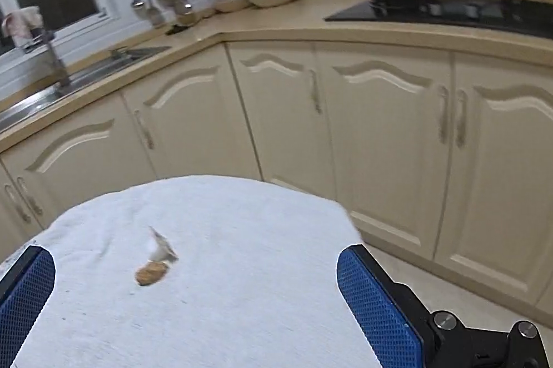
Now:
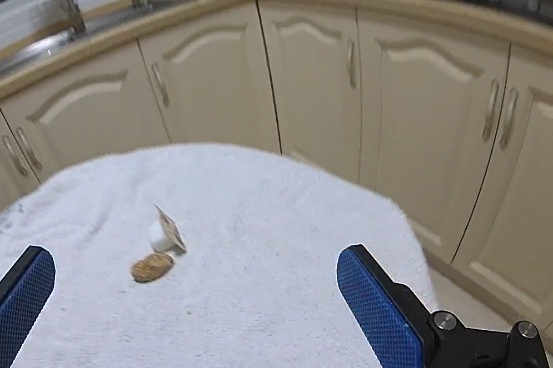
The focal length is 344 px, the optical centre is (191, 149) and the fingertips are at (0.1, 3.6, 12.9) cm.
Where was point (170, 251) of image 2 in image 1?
[165, 259]
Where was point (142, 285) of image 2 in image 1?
[144, 288]
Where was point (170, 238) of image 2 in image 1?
[164, 249]
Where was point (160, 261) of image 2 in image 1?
[158, 267]
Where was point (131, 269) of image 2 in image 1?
[135, 276]
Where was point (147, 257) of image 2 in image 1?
[146, 265]
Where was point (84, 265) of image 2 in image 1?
[97, 278]
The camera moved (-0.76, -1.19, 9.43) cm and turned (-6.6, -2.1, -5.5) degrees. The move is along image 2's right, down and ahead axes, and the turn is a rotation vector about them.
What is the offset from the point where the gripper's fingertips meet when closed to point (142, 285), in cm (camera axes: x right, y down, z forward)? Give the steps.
Same point in image 1: (144, 288)
Lens distortion: small
Without the rotation = (144, 288) rotated by (6.6, 2.1, 5.5) degrees = (148, 239)
Parallax in y = 239 - 285 = -46 px
Pixels from centre = 239 - 149 = 90 px
Depth = (focal length · move down - pixels from centre · move ahead) / parallax = (344 · (-1.19) - 90 · 9.43) / (-46) = (-409.36 - 848.7) / (-46) = -1258.06 / (-46) = 27.3 cm
Right of the camera ≈ -4.2 cm
Down from the camera ≈ 11.6 cm
From the fingertips = (right, down, depth) - fingertips = (-4.2, 11.6, 27.3) - (0.1, 3.6, 12.9) = (-4.3, 8.0, 14.4) cm
Is that point where the fingertips would close? no
